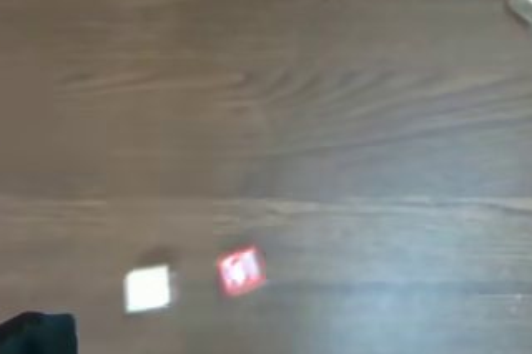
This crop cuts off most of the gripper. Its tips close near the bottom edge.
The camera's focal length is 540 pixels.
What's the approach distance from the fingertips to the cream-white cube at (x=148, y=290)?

25.2 cm

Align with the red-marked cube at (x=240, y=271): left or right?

Left

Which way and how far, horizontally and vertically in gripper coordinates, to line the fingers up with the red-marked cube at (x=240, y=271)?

6.2 cm to the left / 19.1 cm down

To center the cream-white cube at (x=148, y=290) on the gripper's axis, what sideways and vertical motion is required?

13.1 cm to the left / 20.2 cm down

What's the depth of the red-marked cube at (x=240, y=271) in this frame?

41.4 cm

